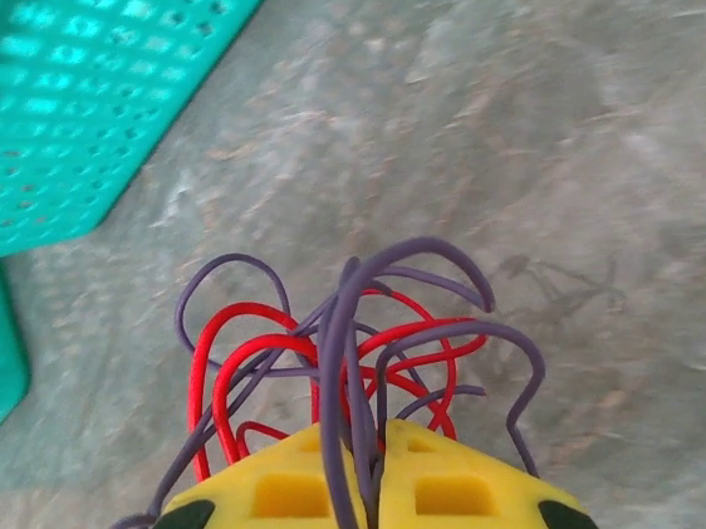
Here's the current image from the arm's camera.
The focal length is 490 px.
### Report the point-to-point distance between the table at pixel (596,151) and the point at (42,69).
(1) 0.069 m
(2) 0.046 m
(3) 0.104 m
(4) 0.156 m
4

### Quick one: how much further out is the point at (23,265) than the point at (11,174)?
(1) 0.084 m
(2) 0.123 m
(3) 0.180 m
(4) 0.264 m
2

### Would you say the point at (42,69) lies more than 0.058 m from where the camera is?
(1) No
(2) Yes
2

### What depth would a depth sensor at the camera report for the point at (108,471)?
(1) 0.148 m
(2) 0.088 m
(3) 0.247 m
(4) 0.413 m
3

### How much further away from here is the point at (177,429) than the table at pixel (596,151)?
(1) 0.194 m
(2) 0.096 m
(3) 0.393 m
2

### Out of the point at (32,486) and the point at (602,321), which one is the farther away?
(1) the point at (602,321)
(2) the point at (32,486)
2

### What is the true 3D distance from the point at (23,265) to the point at (177,429)?
(1) 0.076 m
(2) 0.162 m
(3) 0.036 m
2

